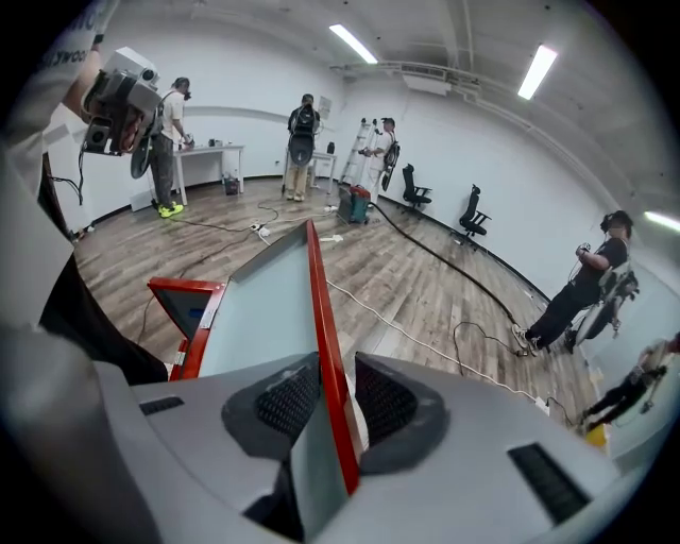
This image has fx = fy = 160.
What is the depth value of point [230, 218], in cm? About 153.6 cm.
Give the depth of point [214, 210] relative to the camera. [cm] About 162.0 cm.
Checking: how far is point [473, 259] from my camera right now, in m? About 2.271 m.
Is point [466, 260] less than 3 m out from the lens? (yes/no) Yes.
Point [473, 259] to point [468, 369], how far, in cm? About 228.2 cm.
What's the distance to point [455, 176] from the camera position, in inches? About 105.9 in.
